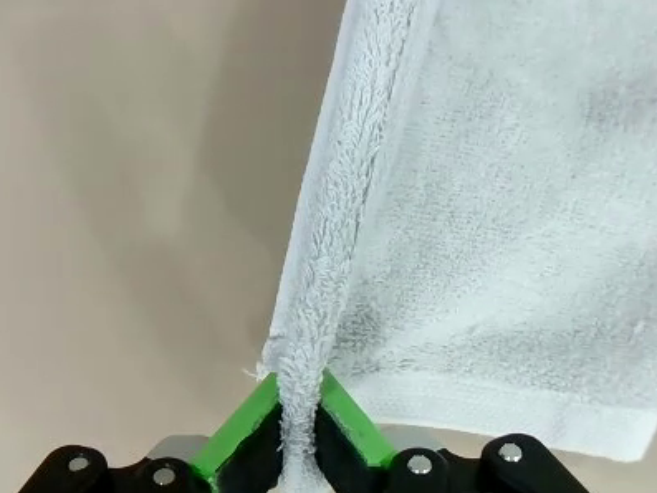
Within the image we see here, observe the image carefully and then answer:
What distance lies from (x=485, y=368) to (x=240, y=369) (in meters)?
0.084

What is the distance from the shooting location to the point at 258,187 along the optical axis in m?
0.187

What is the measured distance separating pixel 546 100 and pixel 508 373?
3.61 inches

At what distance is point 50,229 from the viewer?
0.608 ft

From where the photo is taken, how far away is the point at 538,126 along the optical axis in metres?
0.180

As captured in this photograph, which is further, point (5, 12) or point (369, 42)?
point (5, 12)

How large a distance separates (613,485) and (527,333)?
103 millimetres

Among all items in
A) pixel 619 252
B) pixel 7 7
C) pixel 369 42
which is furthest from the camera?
pixel 619 252

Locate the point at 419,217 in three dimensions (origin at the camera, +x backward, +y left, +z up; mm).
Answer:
(-182, -28, 9)

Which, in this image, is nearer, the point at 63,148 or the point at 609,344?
the point at 63,148

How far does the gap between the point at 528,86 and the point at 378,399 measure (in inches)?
4.37

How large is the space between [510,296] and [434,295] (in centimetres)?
2.7

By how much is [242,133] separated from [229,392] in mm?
90

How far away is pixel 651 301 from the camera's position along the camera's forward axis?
19.9 cm

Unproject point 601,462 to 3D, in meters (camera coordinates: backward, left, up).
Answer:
(-0.224, -0.116, -0.091)

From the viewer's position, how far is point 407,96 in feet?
0.576

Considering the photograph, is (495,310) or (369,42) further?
(495,310)

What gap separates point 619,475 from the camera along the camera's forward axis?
23.0 centimetres

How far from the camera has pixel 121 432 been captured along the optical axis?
0.677 ft

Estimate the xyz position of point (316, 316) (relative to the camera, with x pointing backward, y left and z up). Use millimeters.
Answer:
(-139, 3, -16)

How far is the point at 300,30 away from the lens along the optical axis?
176 millimetres

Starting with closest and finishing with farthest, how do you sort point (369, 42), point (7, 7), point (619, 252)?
point (369, 42) → point (7, 7) → point (619, 252)

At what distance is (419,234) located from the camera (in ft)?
0.600
